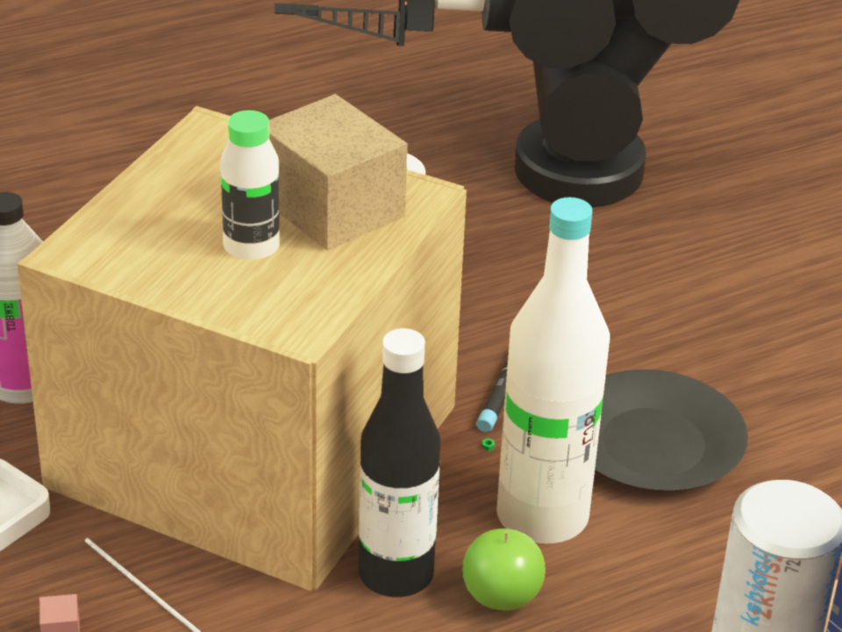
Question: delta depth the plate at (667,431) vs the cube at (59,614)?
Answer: 0.22 meters

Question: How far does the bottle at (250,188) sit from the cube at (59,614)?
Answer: 0.35 meters

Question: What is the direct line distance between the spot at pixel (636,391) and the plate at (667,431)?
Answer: 0.05 meters

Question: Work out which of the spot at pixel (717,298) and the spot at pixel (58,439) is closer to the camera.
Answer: The spot at pixel (58,439)

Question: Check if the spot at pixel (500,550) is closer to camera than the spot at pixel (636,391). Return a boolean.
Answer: True

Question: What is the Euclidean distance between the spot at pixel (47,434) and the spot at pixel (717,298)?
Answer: 0.65 meters

